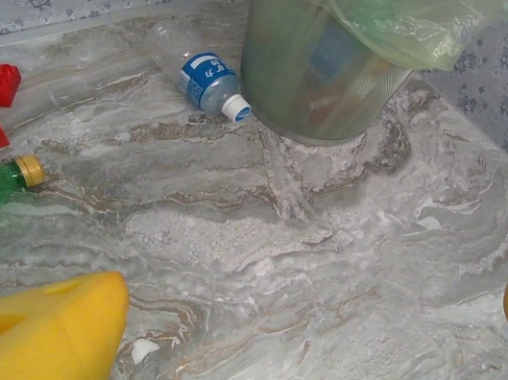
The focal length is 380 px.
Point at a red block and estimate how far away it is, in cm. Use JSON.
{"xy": [7, 83], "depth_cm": 41.9}
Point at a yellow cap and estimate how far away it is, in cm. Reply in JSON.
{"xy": [33, 171], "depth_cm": 36.2}
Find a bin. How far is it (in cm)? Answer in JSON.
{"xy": [304, 83], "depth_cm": 42.7}
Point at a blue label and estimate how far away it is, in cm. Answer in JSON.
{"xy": [204, 78], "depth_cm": 45.6}
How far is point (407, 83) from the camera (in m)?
0.67
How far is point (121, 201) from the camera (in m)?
0.40
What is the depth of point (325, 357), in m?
0.37
